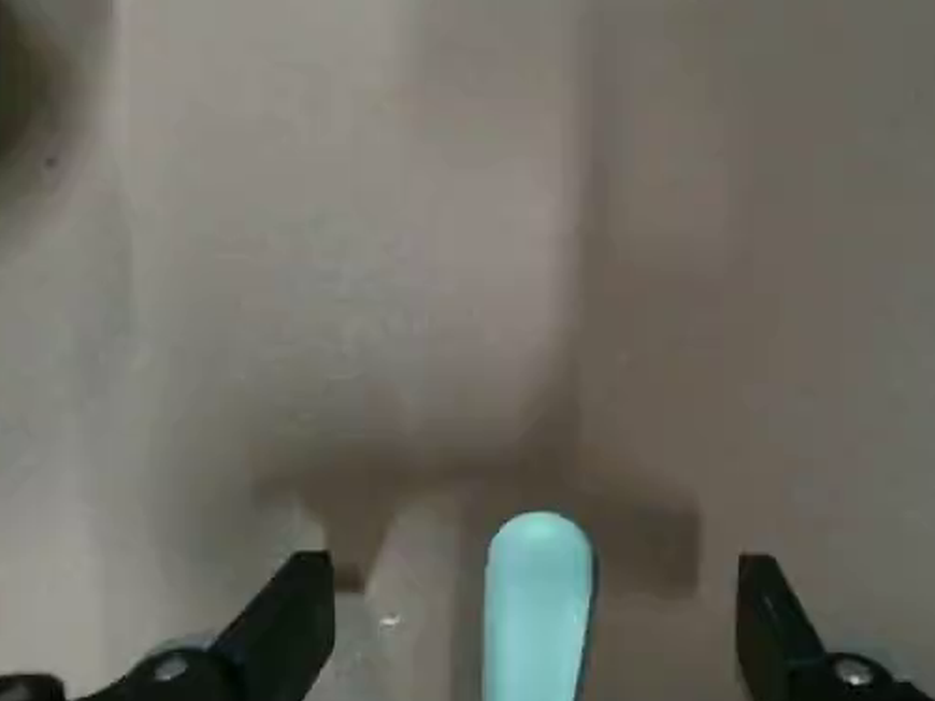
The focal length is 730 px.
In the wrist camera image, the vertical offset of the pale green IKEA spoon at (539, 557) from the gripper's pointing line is 0.5 cm up.
